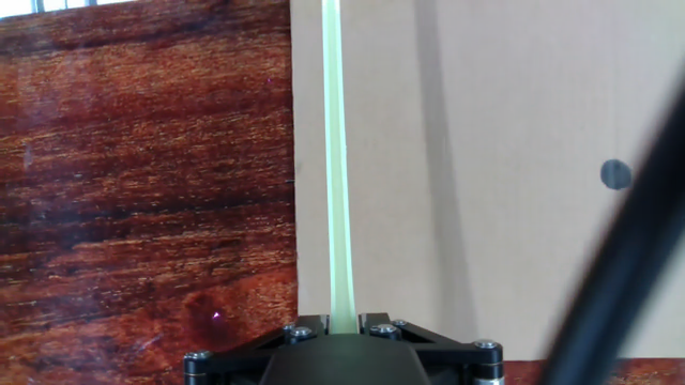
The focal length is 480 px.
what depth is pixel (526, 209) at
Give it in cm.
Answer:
About 34.8cm
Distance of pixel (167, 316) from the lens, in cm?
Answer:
About 36.1cm
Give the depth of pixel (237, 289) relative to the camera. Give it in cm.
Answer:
About 35.9cm
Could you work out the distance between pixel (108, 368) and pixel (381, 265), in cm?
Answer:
About 21.8cm
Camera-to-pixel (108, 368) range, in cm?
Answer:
About 36.3cm
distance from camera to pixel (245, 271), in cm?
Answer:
About 35.8cm
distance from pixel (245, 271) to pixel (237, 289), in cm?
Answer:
About 1.5cm
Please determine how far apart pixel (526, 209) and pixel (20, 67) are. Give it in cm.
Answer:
About 38.7cm
